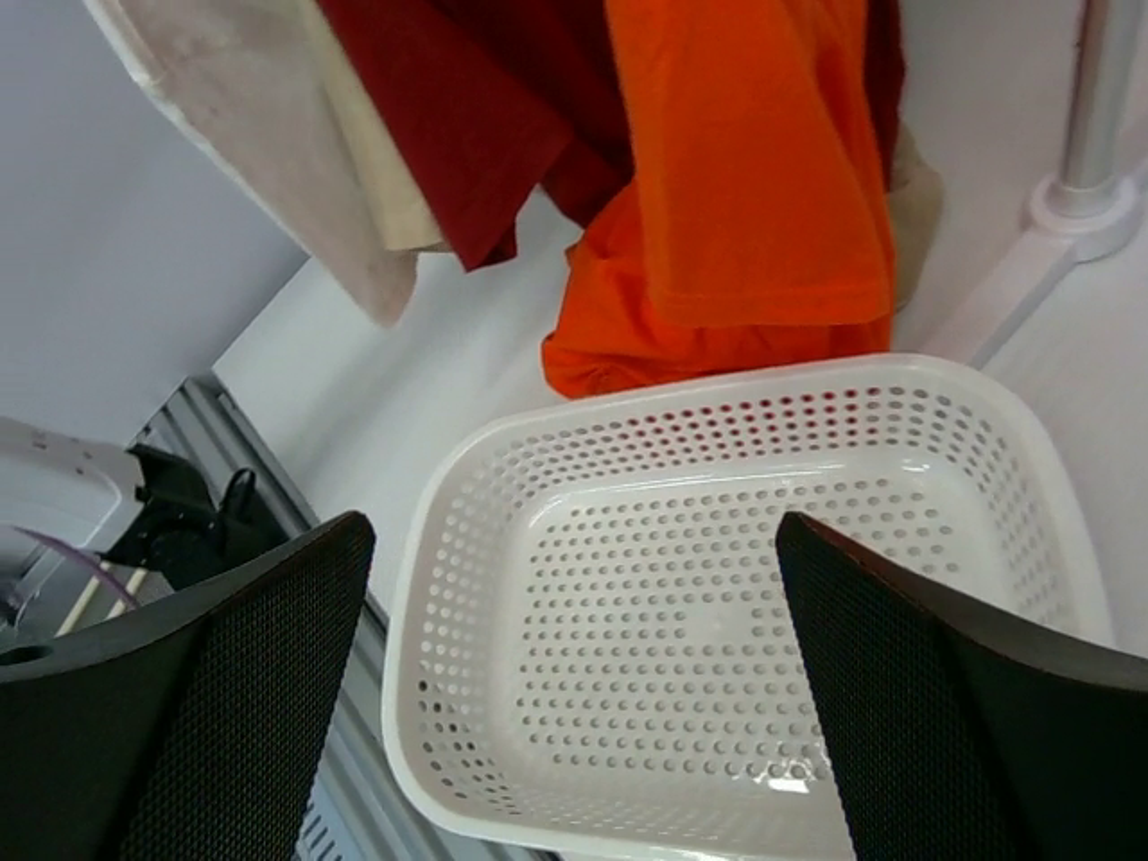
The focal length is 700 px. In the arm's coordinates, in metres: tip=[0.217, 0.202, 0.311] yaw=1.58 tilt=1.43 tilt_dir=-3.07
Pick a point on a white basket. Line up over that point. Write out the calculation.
White basket: at (596, 691)
Where the gripper would land: (805, 709)
Offset right in the picture ≈ -0.123 m
Offset up in the picture ≈ 0.020 m
Picture right, in the arm's axes = (cos(yaw), sin(yaw)) = (cos(1.58), sin(1.58)) = (-0.009, 1.000)
Picture up, in the arm's axes = (-sin(yaw), cos(yaw)) = (-1.000, -0.009)
Move = offset right × picture right + offset up × picture up = -0.123 × (-0.009, 1.000) + 0.020 × (-1.000, -0.009) = (-0.019, -0.123) m
New position = tip + move = (0.217, 0.202) + (-0.019, -0.123) = (0.198, 0.079) m
Distance to move = √((-0.019)² + (-0.123)²) = 0.124 m
Lined up already (within 0.02 m)? 0.124 ≥ 0.02, so no
